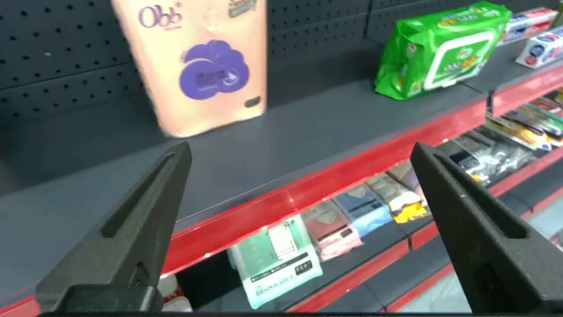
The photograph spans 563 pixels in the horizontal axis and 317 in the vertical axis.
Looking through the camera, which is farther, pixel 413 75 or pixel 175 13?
pixel 413 75

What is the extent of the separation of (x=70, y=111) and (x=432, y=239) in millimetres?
1228

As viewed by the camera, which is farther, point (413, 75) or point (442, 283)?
point (442, 283)

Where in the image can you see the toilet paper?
(207, 61)

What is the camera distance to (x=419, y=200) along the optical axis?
31.09 inches

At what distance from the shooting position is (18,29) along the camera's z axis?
381mm

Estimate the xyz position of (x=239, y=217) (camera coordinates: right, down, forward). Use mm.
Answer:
(-44, 58, 316)

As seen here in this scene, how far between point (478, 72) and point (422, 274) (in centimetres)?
80.9

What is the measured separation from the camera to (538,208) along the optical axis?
126.1cm

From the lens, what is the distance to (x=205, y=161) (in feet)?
1.19

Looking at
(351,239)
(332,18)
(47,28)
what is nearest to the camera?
(47,28)

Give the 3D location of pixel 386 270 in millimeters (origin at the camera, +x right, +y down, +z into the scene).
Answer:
(401, 397, 1074)

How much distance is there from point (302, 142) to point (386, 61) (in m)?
0.20

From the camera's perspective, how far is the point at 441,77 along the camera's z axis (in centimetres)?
43.7

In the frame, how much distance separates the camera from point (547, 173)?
4.425 ft

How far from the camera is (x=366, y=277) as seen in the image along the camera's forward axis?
2.365 feet

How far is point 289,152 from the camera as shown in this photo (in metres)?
0.37

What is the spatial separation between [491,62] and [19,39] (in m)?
0.77
